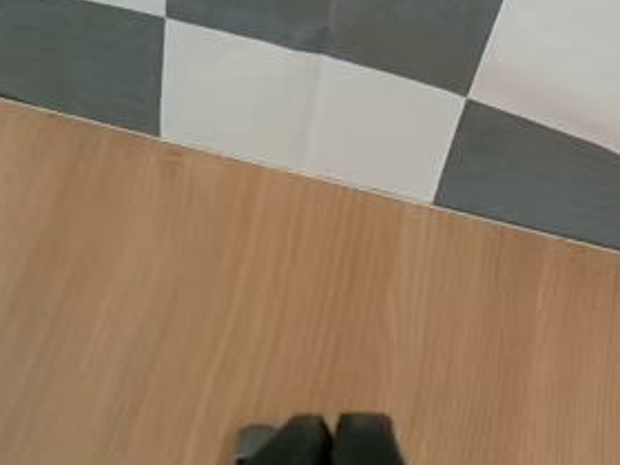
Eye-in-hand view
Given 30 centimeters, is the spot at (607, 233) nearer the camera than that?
No.

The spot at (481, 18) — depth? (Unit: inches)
It's about 15.1 inches away.

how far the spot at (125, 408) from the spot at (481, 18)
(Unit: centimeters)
25.1 centimeters

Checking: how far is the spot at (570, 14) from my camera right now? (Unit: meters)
0.362 meters or so.

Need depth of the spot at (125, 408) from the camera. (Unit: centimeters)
Somewhere near 43.1 centimeters.

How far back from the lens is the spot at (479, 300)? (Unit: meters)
Maybe 0.469 meters.

